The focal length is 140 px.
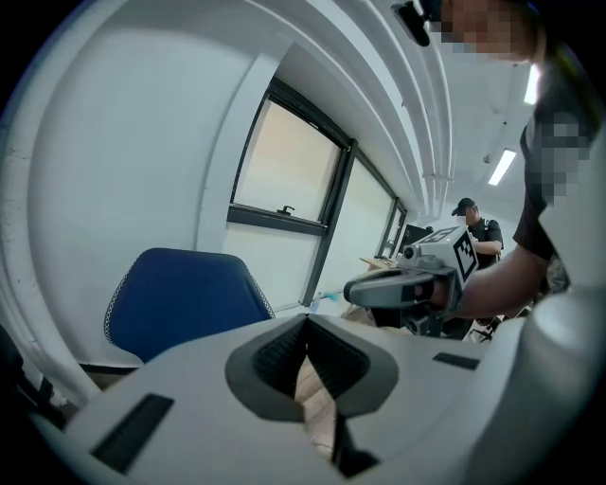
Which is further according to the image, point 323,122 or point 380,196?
point 380,196

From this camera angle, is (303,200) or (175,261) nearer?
(175,261)

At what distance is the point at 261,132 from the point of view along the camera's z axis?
2.436 feet

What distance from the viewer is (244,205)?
843 mm

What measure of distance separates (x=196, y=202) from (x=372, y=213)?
2.03 metres

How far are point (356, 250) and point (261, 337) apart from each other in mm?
1981

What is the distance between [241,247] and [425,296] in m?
0.94

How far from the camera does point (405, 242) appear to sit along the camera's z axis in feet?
5.08

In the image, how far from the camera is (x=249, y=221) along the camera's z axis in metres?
0.83

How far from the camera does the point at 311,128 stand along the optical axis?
921 mm

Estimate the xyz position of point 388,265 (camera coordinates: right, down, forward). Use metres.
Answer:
(0.849, 0.229, 1.301)

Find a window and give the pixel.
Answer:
[284,170]

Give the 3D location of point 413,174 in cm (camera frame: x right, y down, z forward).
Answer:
(157.9, -98.6, 165.3)

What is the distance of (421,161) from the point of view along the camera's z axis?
4.210 ft

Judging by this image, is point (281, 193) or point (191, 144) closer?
point (191, 144)

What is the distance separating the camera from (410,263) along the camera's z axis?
7.18 inches

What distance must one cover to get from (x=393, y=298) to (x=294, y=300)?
140.4 centimetres

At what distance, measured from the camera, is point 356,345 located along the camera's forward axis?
0.200 feet
